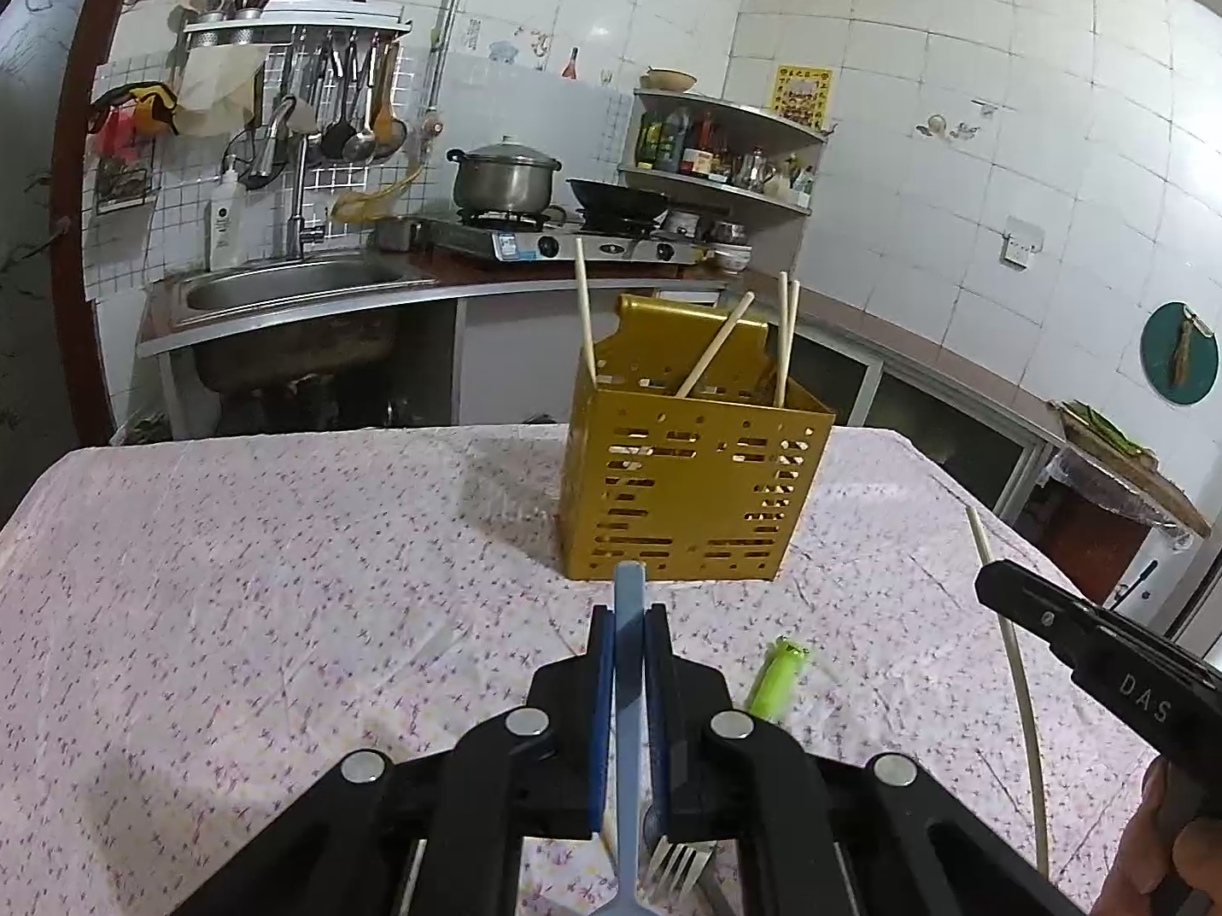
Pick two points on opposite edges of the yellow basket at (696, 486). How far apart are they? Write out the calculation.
True size ≈ 18.3 cm
Edges: (678, 580), (718, 310)
Size in pixels = √((718 − 678)² + (580 − 310)²) = 273 px
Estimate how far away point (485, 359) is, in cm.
110.8
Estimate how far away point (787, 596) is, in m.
0.35
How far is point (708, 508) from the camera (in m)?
0.33
